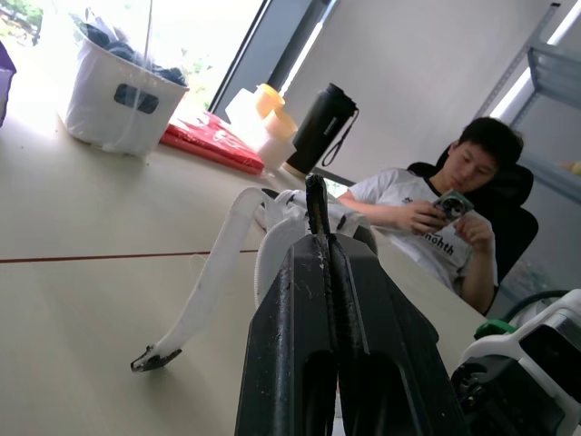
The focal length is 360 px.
- additional distance pixel (311, 141) beyond pixel (19, 137): 42.2 cm
- additional distance pixel (483, 143) beyond pixel (114, 73): 70.8 cm
- additional distance pixel (278, 134) beyond pixel (332, 252): 55.6 cm
- camera range to pixel (270, 134): 63.8 cm
- distance from pixel (114, 73) to pixel (278, 134): 35.0 cm
- measured distance pixel (19, 137) to pixel (311, 141): 50.7 cm
